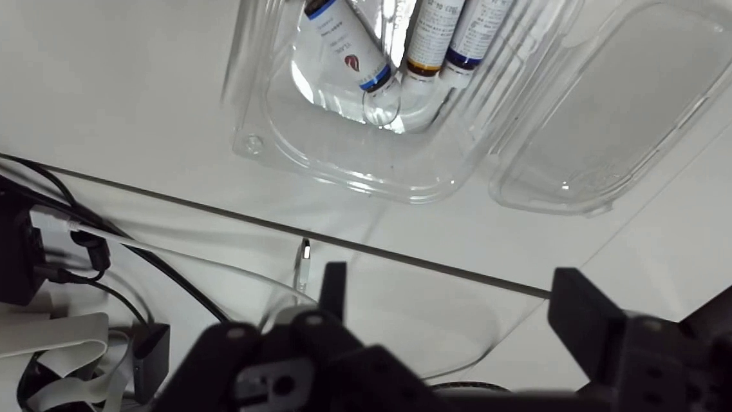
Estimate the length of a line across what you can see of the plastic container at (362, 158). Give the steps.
Real span ≈ 35.6 cm
Edges: (235, 107), (706, 107)
Span in the image = 706 - 235 = 471 px
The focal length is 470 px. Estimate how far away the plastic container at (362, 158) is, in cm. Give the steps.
Depth = focal length · real span / span in the image = 470 · 35.6 / 471 = 35.5 cm
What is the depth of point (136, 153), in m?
0.38
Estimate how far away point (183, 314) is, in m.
0.53
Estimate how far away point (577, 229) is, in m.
0.44
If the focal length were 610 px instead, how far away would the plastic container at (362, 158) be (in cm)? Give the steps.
Depth = focal length · real span / span in the image = 610 · 35.6 / 471 = 46.1 cm
